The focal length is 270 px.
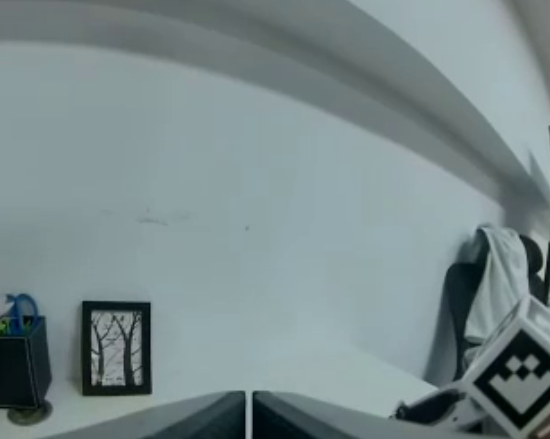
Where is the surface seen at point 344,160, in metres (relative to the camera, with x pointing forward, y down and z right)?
(0.644, -0.142, 0.167)

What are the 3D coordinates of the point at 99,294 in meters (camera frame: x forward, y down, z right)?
(0.369, 0.118, -0.283)

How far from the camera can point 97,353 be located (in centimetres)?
33.5

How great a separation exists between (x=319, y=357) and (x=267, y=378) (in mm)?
167

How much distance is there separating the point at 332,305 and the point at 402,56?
620 mm

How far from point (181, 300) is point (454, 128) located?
1.058 metres

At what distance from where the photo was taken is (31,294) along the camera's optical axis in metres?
0.312

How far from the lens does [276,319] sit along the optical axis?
1.780 feet

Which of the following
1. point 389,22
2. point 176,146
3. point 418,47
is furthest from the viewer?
point 418,47

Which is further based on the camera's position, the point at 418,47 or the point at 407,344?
the point at 407,344

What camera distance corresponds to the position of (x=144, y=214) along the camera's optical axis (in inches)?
16.26

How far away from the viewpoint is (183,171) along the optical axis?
0.449 metres

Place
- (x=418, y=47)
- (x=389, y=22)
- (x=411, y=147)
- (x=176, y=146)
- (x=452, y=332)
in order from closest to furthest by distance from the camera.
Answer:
(x=176, y=146)
(x=389, y=22)
(x=418, y=47)
(x=411, y=147)
(x=452, y=332)

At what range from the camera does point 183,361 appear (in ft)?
1.435

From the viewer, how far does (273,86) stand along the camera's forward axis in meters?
0.543

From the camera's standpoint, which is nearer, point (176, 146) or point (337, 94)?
point (176, 146)

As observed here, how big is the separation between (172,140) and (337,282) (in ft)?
1.560

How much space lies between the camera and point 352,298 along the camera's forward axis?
0.661m

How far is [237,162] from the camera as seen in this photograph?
19.70 inches

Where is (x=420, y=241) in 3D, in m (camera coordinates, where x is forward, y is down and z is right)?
(0.823, 0.061, 0.465)

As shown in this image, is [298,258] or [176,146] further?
[298,258]

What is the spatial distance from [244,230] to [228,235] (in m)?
0.034

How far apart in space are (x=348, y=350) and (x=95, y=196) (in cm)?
67.1
